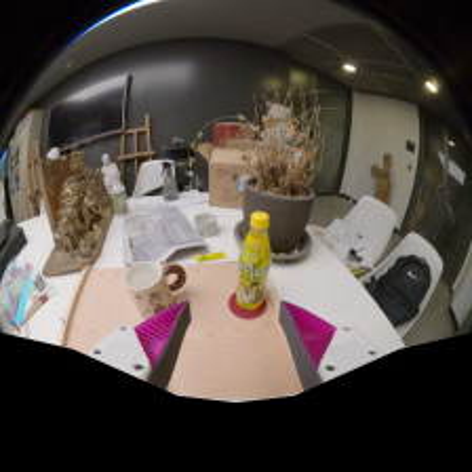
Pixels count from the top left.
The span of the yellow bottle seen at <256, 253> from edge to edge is 54 mm.
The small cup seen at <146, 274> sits 366 mm from the camera.
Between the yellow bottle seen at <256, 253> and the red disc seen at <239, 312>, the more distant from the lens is the red disc.
